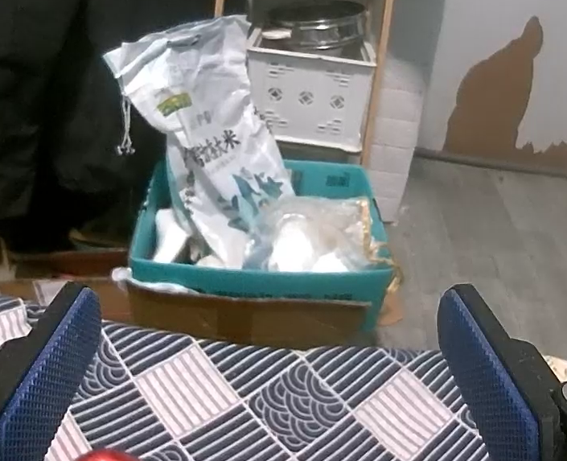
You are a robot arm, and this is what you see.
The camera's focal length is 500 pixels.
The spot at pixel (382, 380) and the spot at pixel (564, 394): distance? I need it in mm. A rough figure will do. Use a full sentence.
Measured point to point, the spot at pixel (382, 380) and the spot at pixel (564, 394) are 415 millimeters apart.
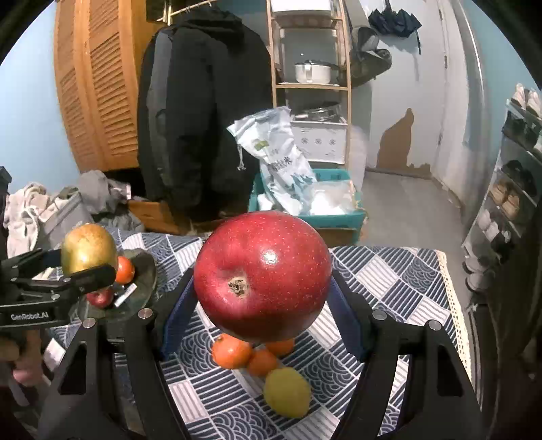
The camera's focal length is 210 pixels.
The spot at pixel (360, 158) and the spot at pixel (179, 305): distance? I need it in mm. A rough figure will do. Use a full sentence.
Measured point to point, the spot at pixel (360, 158) and the spot at pixel (179, 305) are 1189 millimeters apart.
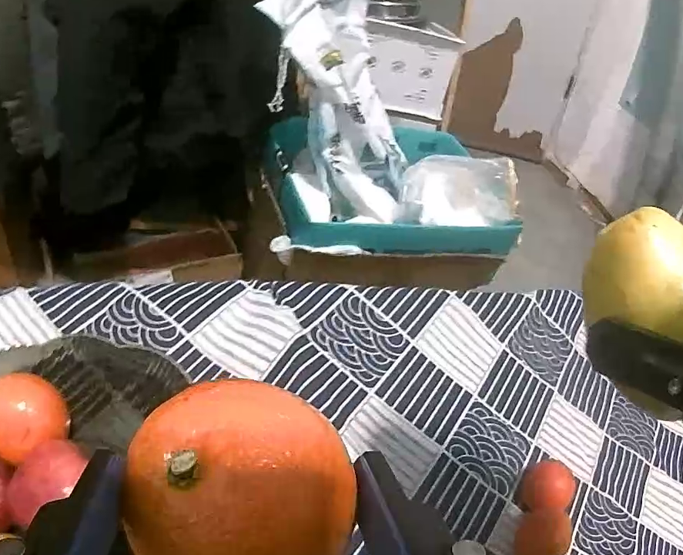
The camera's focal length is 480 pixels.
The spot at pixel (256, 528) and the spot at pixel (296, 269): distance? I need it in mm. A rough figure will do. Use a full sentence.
Measured point to point, the spot at pixel (256, 528) and the spot at pixel (296, 269) are 512 millimeters apart.
